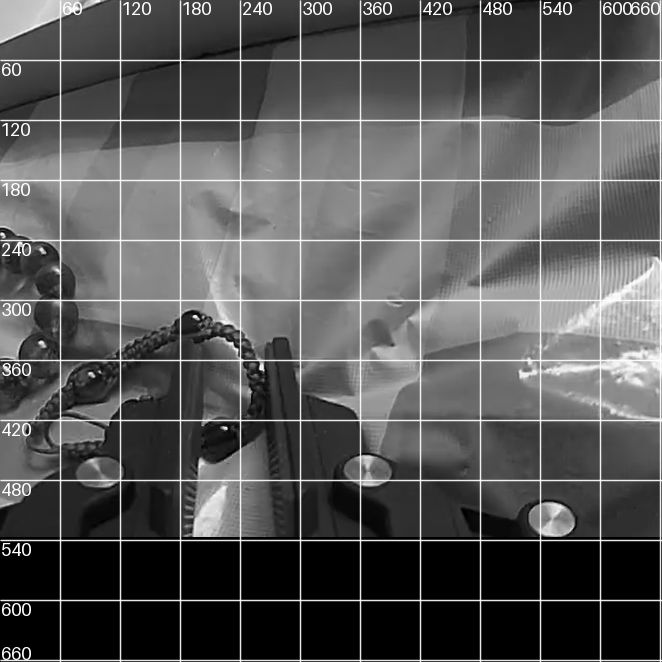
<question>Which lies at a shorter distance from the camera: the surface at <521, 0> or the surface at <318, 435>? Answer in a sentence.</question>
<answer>The surface at <318, 435> is in front.</answer>
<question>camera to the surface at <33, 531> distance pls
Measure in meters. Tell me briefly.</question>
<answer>Depth: 0.064 m.</answer>
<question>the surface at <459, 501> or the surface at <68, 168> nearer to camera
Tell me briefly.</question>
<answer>The surface at <459, 501>, it seems.</answer>
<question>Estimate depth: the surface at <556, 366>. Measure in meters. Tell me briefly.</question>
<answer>Somewhere near 0.089 m.</answer>
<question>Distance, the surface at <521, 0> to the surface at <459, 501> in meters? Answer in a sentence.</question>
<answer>I'd say 0.123 m.</answer>
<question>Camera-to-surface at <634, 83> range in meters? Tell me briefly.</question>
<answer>Around 0.112 m.</answer>
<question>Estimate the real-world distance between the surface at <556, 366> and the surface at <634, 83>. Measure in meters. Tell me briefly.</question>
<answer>Estimated: 0.066 m.</answer>
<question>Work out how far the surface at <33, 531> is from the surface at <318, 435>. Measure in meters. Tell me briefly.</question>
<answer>About 0.046 m, straight-line.</answer>
